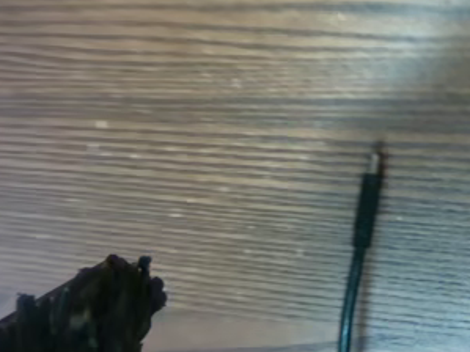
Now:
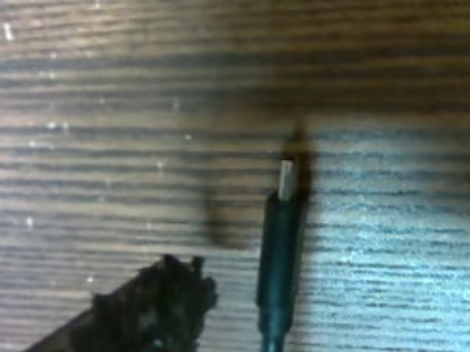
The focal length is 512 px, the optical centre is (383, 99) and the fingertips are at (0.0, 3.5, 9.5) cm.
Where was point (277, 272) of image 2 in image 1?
[363, 219]
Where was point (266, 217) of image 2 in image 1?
[359, 188]
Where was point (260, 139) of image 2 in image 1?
[355, 144]
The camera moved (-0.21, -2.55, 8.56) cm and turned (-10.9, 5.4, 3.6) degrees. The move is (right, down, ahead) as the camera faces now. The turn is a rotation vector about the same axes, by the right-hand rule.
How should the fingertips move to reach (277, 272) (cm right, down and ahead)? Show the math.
In image 1: (363, 219)
Lens distortion: small
Corrected for the turn = (363, 219) rotated by (10.9, -5.4, -3.6) degrees = (320, 122)
Disparity in y = 122 - 272 = -150 px
Pixels from centre = 122 - 99 = 23 px
Depth = (focal length · move down - pixels from centre · move ahead) / disparity = (512 · (-2.55) - 23 · 8.56) / (-150) = (-1305.6 - 196.88) / (-150) = -1502.48 / (-150) = 10.0 cm
Right of the camera = (x - centre x) · depth / focal length = (277 - 383) · 10.0 / 512 = -2.1 cm
Down from the camera = (y - centre y) · depth / focal length = (272 - 99) · 10.0 / 512 = 3.4 cm
Offset = (right, down, depth) - fingertips = (-2.1, 3.4, 10.0) - (0.0, 3.5, 9.5) = (-2.1, -0.1, 0.5) cm
If I closed now, would that point be between the fingertips? maybe
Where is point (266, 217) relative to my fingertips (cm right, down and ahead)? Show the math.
In image 1: (359, 188)
Lens distortion: small
Corrected for the turn = (359, 188) rotated by (10.9, -5.4, -3.6) degrees = (313, 93)
Disparity in y = 93 - 217 = -124 px
Pixels from centre = 93 - 99 = -6 px
Depth = (focal length · move down - pixels from centre · move ahead) / disparity = (512 · (-2.55) - (-6) · 8.56) / (-124) = (-1305.6 - (-51.36)) / (-124) = -1254.24 / (-124) = 10.1 cm
Right of the camera = (x - centre x) · depth / focal length = (266 - 383) · 10.1 / 512 = -2.3 cm
Down from the camera = (y - centre y) · depth / focal length = (217 - 99) · 10.1 / 512 = 2.3 cm
Offset = (right, down, depth) - fingertips = (-2.3, 2.3, 10.1) - (0.0, 3.5, 9.5) = (-2.3, -1.2, 0.6) cm
If I closed now, would that point be between the fingertips? maybe
